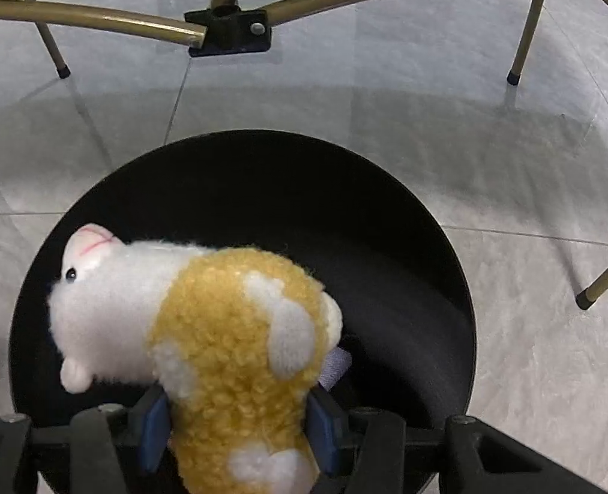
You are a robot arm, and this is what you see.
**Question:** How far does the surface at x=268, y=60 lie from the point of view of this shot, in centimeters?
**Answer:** Around 72 cm.

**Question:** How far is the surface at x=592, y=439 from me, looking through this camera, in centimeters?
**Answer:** 41 cm.

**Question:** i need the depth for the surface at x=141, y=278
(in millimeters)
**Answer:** 134 mm or so.

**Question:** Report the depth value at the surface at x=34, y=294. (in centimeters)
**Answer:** Estimated at 20 cm.

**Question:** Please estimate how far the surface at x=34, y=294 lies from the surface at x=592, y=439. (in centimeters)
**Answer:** They're about 56 cm apart.

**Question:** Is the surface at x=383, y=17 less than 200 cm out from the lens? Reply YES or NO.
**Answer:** YES

